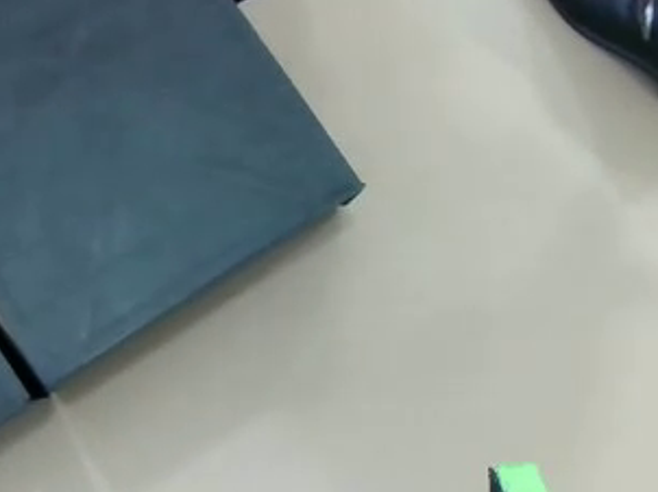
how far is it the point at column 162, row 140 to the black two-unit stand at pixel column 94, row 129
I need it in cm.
Approximately 4.0 cm.
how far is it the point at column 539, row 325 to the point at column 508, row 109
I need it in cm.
Approximately 16.3 cm.
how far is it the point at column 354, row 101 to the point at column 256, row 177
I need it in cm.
Approximately 13.8 cm.
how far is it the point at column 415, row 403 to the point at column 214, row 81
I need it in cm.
Approximately 22.7 cm.
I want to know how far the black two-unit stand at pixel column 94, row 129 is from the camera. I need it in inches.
Maybe 17.2 in.
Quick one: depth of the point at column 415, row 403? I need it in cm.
Roughly 47.1 cm from the viewpoint.
